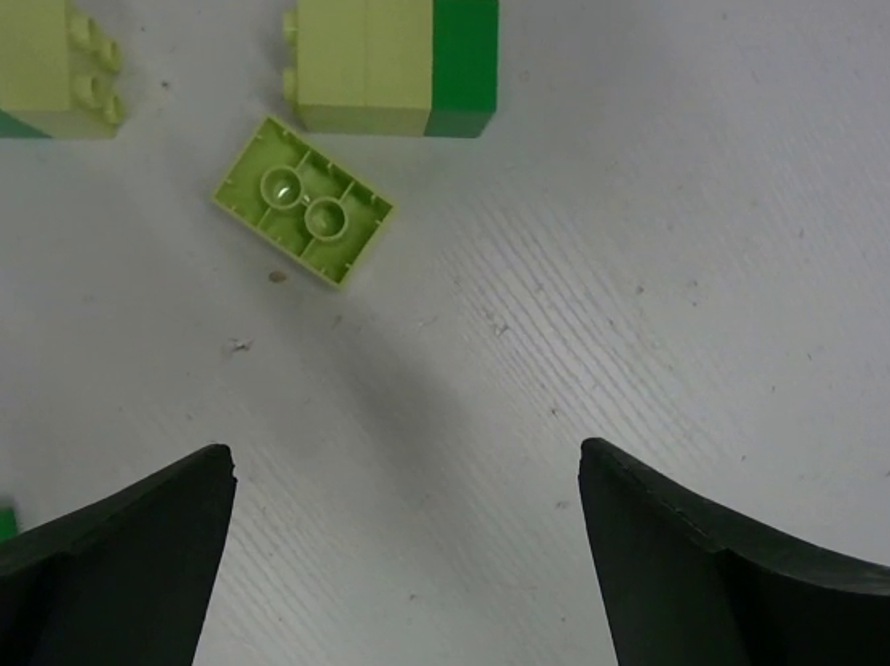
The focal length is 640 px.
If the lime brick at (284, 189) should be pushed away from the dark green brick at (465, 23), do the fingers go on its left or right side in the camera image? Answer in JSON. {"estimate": "right"}
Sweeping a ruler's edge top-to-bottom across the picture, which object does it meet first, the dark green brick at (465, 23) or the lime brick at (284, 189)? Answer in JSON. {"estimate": "the dark green brick"}
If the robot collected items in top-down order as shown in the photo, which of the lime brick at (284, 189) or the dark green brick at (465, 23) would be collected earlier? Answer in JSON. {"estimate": "the dark green brick"}
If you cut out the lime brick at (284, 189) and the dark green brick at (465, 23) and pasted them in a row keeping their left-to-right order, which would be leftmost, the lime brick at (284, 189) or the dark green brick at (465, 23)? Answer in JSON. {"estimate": "the lime brick"}
